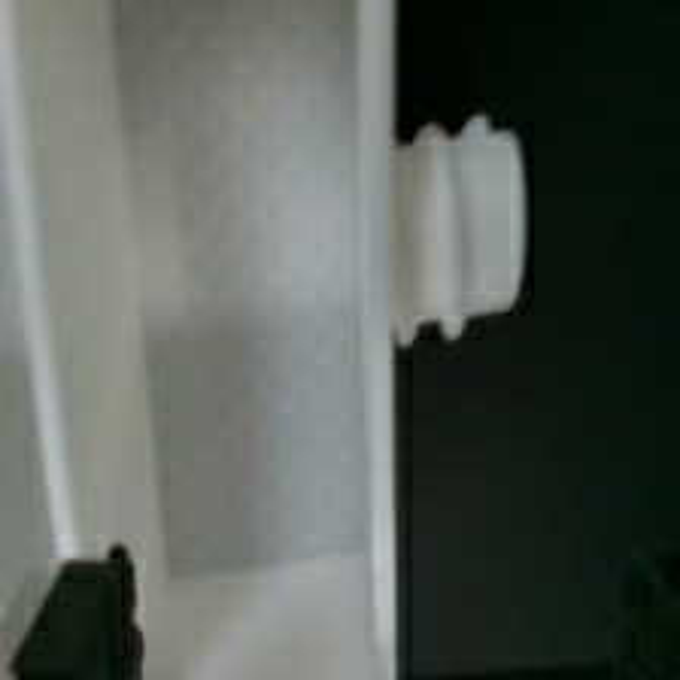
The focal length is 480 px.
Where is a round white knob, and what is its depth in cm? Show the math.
Position in the image: (456, 220)
Opposite edges: (393, 230), (526, 230)
Size in pixels = 526 - 393 = 133 px
Physical size ≈ 2.7 cm
Distance = focal length * physical size / size in pixels = 480 * 2.7 / 133 = 9.7 cm
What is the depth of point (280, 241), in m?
0.126
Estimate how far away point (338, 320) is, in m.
0.130
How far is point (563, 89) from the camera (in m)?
0.122
